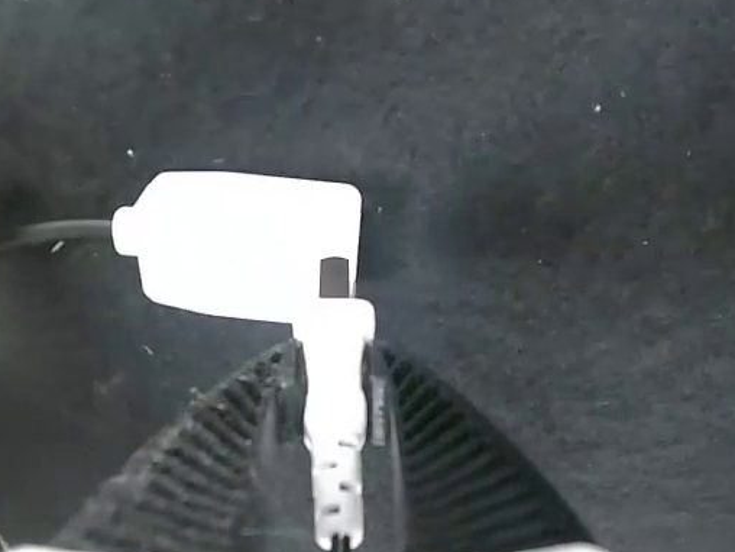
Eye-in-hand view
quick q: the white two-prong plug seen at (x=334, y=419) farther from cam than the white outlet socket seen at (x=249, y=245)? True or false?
false
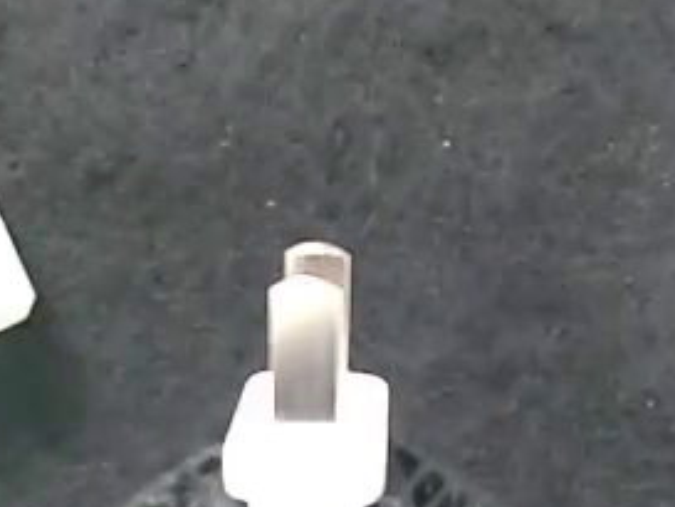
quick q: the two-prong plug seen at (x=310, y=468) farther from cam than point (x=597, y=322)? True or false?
false
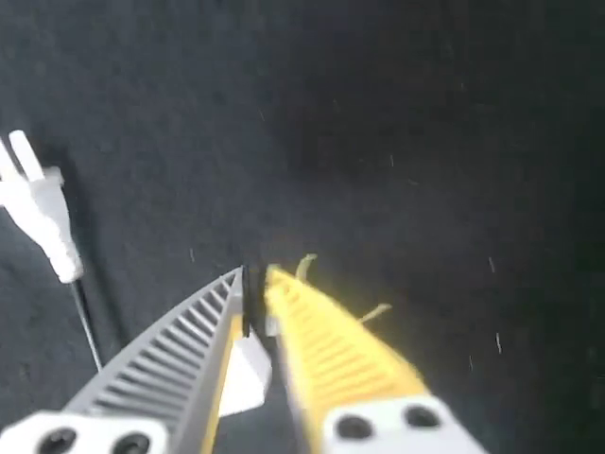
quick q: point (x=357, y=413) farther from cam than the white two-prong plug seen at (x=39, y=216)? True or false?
false
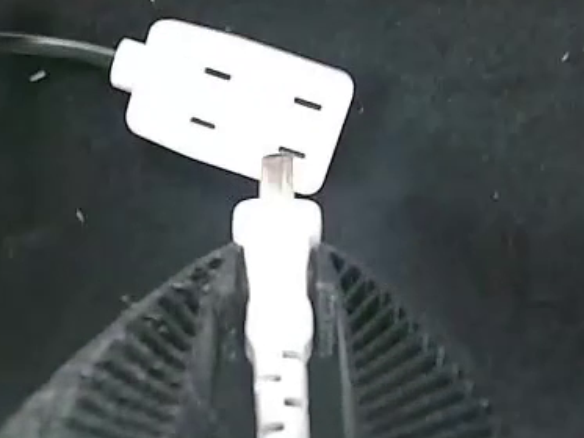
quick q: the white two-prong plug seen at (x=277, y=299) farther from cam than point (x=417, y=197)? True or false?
false
